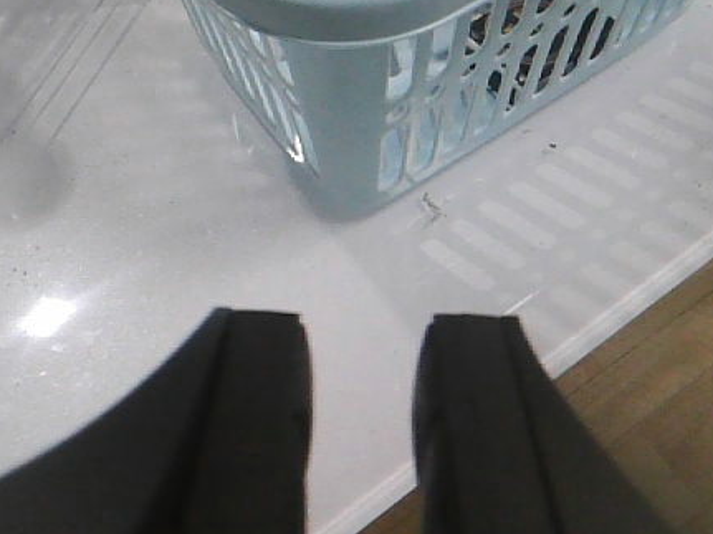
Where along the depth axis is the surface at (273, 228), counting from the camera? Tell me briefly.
The surface at (273, 228) is at a depth of 41.4 cm.

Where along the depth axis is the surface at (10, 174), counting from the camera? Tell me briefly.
The surface at (10, 174) is at a depth of 43.8 cm.

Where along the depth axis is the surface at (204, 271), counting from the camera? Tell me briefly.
The surface at (204, 271) is at a depth of 40.5 cm.

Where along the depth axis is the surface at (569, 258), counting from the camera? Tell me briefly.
The surface at (569, 258) is at a depth of 39.8 cm.

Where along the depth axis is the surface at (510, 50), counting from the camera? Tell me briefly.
The surface at (510, 50) is at a depth of 35.4 cm.

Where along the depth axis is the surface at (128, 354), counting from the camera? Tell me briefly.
The surface at (128, 354) is at a depth of 38.8 cm.

